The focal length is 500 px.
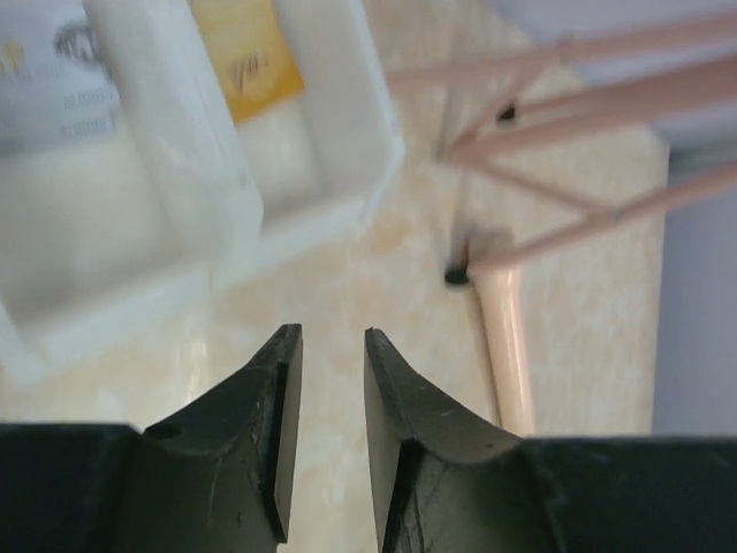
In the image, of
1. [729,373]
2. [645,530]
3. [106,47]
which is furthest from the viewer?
[729,373]

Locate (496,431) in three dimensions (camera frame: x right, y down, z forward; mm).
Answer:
(20, 24, 78)

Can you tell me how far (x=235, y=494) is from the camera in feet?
0.219

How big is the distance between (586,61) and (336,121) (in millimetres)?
151

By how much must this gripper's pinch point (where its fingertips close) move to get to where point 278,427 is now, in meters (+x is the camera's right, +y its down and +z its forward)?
(-0.008, 0.014, -0.041)

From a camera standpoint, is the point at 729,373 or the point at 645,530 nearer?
the point at 645,530

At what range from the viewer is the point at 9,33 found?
0.723ft

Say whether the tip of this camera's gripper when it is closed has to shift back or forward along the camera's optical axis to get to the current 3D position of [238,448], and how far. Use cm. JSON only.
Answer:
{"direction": "back", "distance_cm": 8.1}

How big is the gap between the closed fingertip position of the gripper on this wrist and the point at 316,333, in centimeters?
22.0

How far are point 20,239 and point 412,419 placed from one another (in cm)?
25.2

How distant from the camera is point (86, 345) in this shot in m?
0.233

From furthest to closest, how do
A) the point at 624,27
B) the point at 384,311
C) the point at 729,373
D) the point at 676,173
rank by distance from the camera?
the point at 676,173, the point at 729,373, the point at 624,27, the point at 384,311

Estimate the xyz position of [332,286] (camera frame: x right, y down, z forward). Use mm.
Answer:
(-28, 7, 375)

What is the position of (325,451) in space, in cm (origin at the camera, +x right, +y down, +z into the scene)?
(-3.3, 13.0, 37.0)

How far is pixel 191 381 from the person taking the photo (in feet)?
0.999

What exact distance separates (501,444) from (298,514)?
32.9 centimetres

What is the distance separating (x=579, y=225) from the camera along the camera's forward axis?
1.184ft

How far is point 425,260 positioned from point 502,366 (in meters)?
0.129

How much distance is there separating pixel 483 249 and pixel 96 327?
0.326 m

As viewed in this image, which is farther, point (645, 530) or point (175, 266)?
point (175, 266)

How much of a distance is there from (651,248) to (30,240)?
30.05 inches

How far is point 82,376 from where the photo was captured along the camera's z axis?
264 mm

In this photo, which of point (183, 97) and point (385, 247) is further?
point (385, 247)

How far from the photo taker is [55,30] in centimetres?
23.2

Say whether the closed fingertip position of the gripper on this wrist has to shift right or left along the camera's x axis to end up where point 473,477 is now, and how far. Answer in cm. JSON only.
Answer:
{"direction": "right", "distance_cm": 2.1}

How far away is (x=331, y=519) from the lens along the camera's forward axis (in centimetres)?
37.3

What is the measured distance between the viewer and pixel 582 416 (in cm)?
61.3
